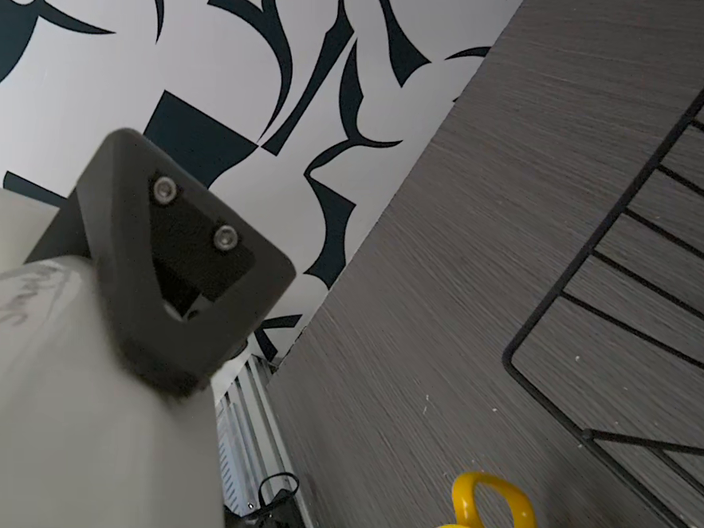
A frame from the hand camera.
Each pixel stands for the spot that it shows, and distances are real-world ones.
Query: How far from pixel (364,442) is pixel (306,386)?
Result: 122mm
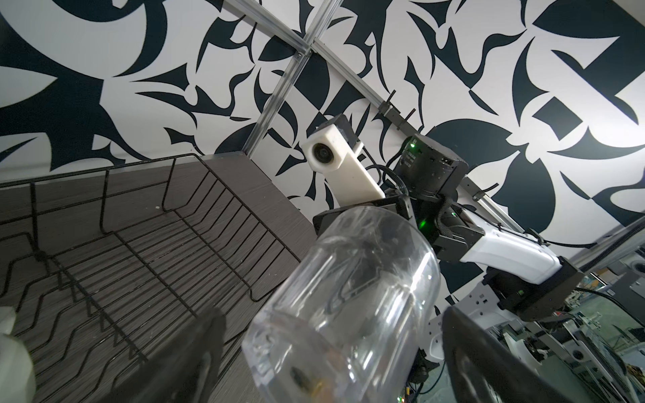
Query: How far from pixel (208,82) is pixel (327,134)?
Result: 537mm
